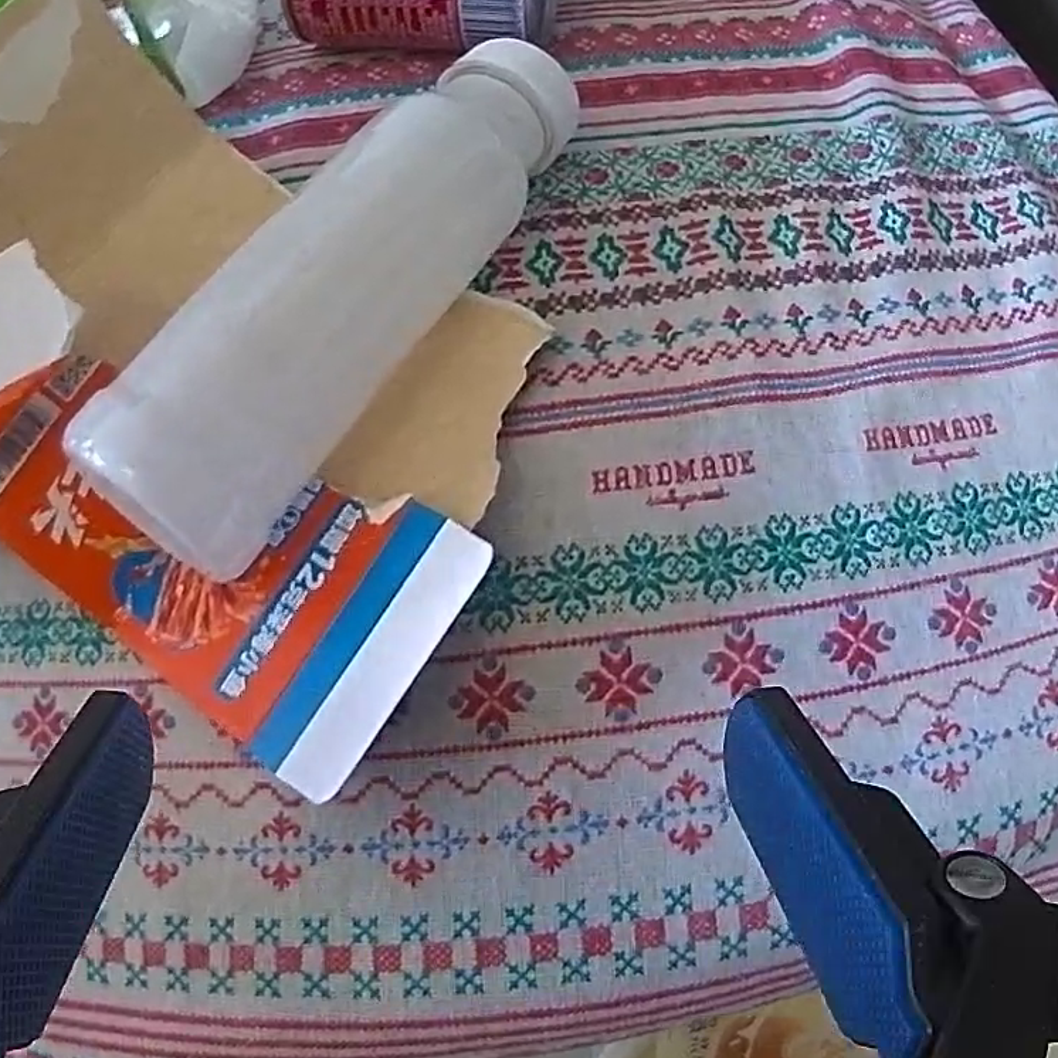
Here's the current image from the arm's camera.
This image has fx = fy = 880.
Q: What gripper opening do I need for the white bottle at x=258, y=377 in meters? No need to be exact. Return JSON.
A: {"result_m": 0.04}
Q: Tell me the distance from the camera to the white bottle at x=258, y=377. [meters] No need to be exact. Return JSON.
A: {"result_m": 0.18}
